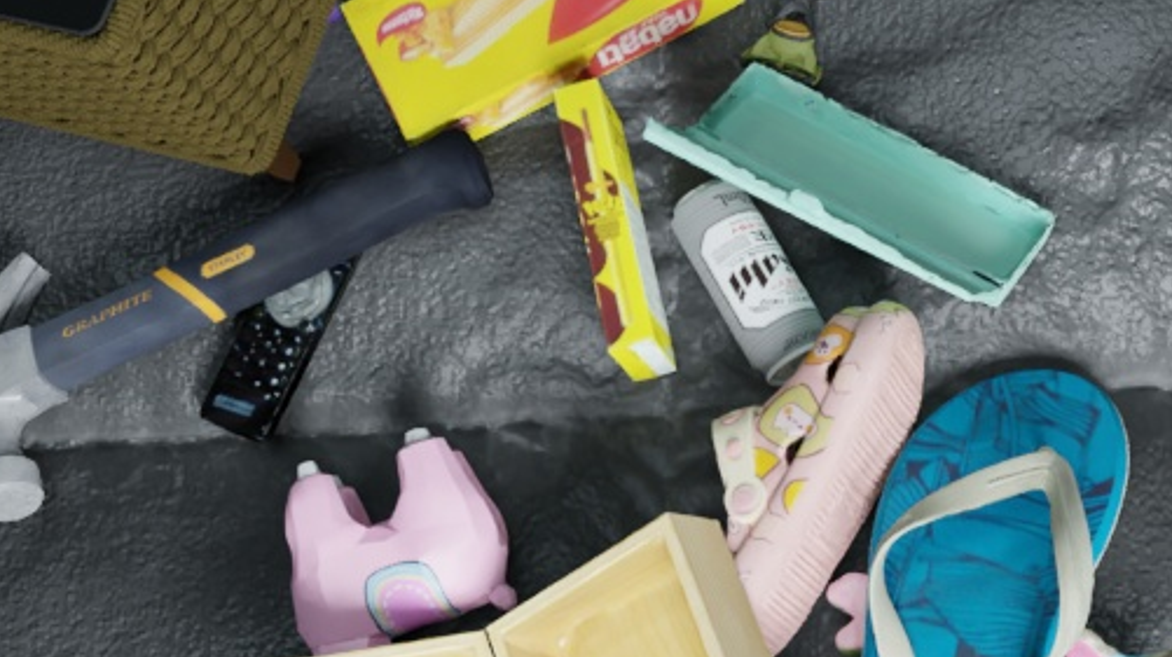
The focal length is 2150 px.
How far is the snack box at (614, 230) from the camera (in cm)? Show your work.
Edge pixels: (580, 82), (647, 380)
True size: about 15.9 cm
Size in pixels = sqrt((647 - 580)^2 + (380 - 82)^2) = 305 px
Distance from the camera = focal length * true size / size in pixels = 2150 * 15.9 / 305 = 112.1 cm
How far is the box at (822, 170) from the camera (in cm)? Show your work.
Edge pixels: (651, 120), (1007, 297)
True size: about 20.2 cm
Size in pixels = sqrt((1007 - 651)^2 + (297 - 120)^2) = 398 px
Distance from the camera = focal length * true size / size in pixels = 2150 * 20.2 / 398 = 109.1 cm
